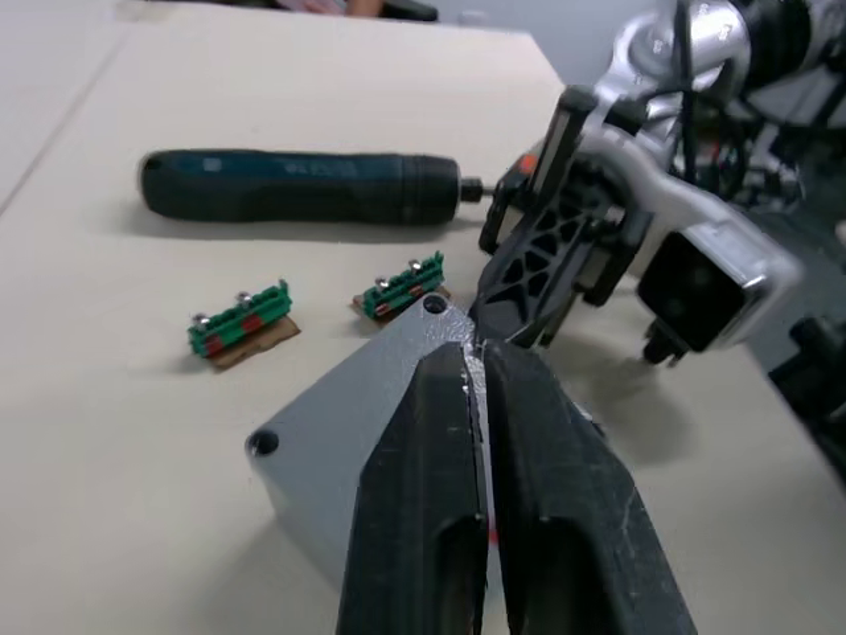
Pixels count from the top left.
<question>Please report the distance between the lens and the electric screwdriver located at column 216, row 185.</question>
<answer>26.7 centimetres.</answer>
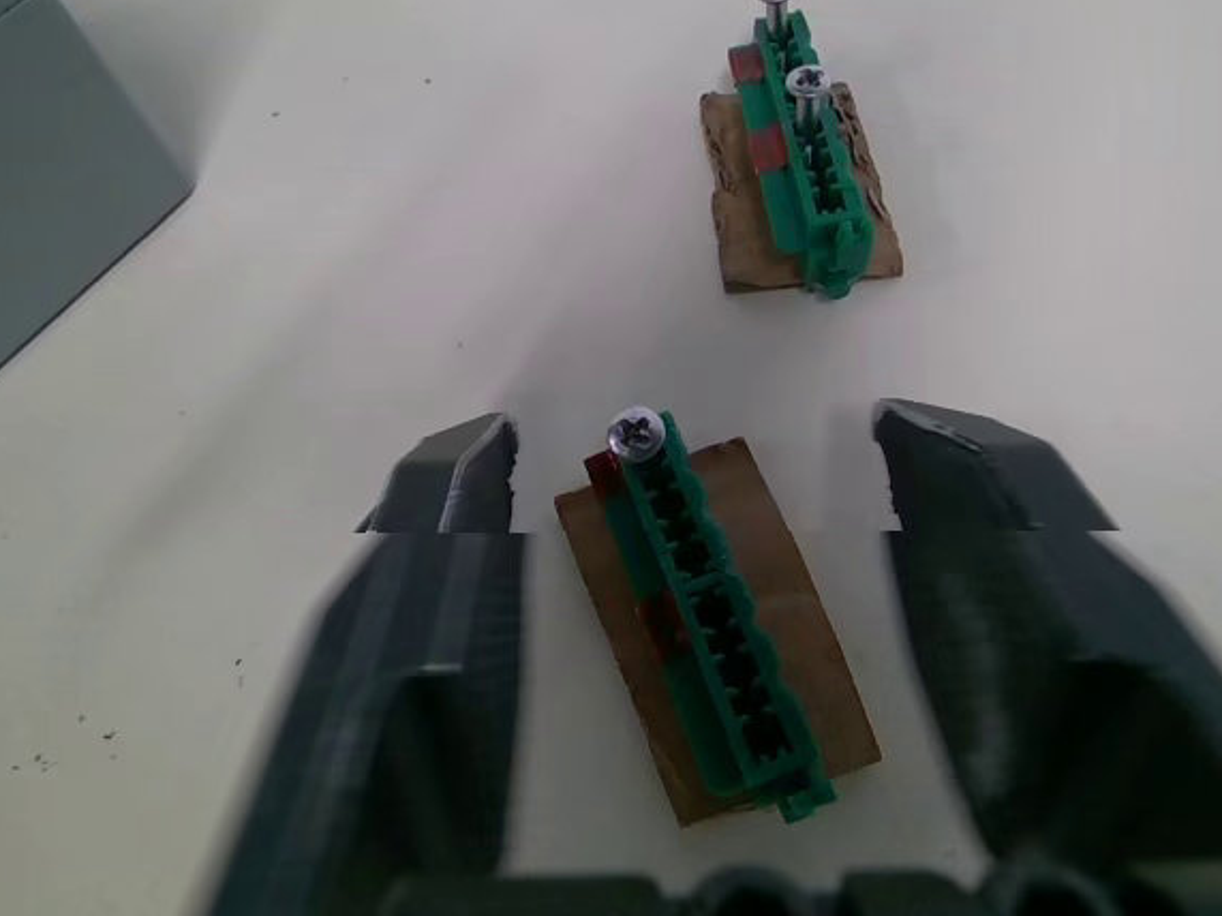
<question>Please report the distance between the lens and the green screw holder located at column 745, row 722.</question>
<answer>8.8 centimetres.</answer>
